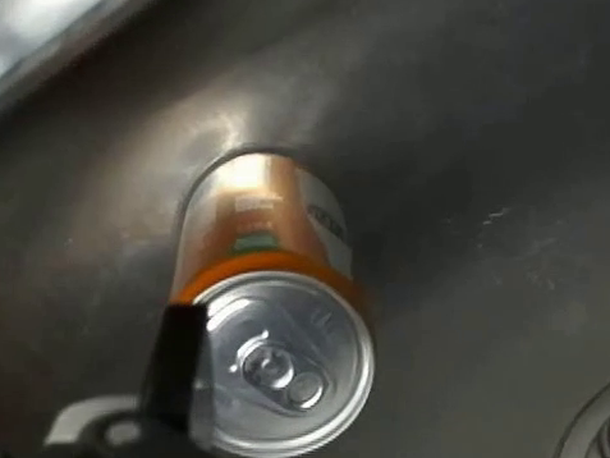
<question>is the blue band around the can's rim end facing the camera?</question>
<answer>it's orange, not blue</answer>
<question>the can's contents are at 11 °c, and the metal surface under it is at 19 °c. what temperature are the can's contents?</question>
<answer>the can's contents are at 11 °c.</answer>
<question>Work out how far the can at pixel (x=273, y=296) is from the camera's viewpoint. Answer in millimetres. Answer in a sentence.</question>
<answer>The can at pixel (x=273, y=296) lies at roughly 236 millimeters from the camera.</answer>
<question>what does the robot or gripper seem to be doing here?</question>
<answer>probably picking up a can</answer>
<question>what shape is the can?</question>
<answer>it's a cylinder with a round, flat end.</answer>
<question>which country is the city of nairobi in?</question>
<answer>nairobi is in kenya.</answer>
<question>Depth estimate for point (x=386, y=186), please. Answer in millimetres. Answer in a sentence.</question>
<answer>The distance between the lens and point (x=386, y=186) is 335 millimeters.</answer>
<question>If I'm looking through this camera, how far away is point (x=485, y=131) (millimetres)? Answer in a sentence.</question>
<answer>The estimated depth of point (x=485, y=131) from the camera is 330 millimeters.</answer>
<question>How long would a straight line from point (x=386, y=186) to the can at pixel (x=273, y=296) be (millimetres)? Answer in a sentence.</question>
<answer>The distance of point (x=386, y=186) from the can at pixel (x=273, y=296) is about 110 millimeters.</answer>
